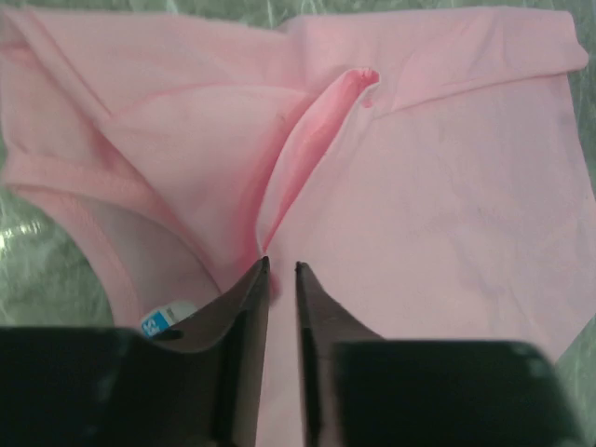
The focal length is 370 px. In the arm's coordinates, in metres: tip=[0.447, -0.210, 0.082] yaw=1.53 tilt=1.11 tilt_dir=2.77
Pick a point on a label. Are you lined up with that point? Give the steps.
Label: at (160, 318)
Spot straight below the gripper: (229, 269)
Offset right in the picture ~ -0.033 m
Offset up in the picture ~ -0.024 m
Picture right, in the arm's axes = (cos(yaw), sin(yaw)) = (cos(1.53), sin(1.53)) = (0.041, 0.999)
Picture up, in the arm's axes = (-sin(yaw), cos(yaw)) = (-0.999, 0.041)
Move = offset right * picture right + offset up * picture up = -0.033 * (0.041, 0.999) + (-0.024) * (-0.999, 0.041) = (0.023, -0.034) m
New position = tip + move = (0.447, -0.210) + (0.023, -0.034) = (0.470, -0.244) m
Distance to move = sqrt(0.023**2 + (-0.034)**2) = 0.041 m
Lined up (within 0.02 m)? 0.041 >= 0.02, so no
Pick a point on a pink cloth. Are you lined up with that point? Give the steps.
Pink cloth: at (396, 151)
Spot straight below the gripper: (229, 269)
Offset right in the picture ~ 0.135 m
Offset up in the picture ~ 0.094 m
Picture right, in the arm's axes = (cos(yaw), sin(yaw)) = (cos(1.53), sin(1.53)) = (0.041, 0.999)
Picture up, in the arm's axes = (-sin(yaw), cos(yaw)) = (-0.999, 0.041)
Move = offset right * picture right + offset up * picture up = 0.135 * (0.041, 0.999) + 0.094 * (-0.999, 0.041) = (-0.088, 0.139) m
New position = tip + move = (0.447, -0.210) + (-0.088, 0.139) = (0.359, -0.071) m
Distance to move = sqrt((-0.088)**2 + 0.139**2) = 0.165 m
Lined up (within 0.02 m)? 0.165 >= 0.02, so no
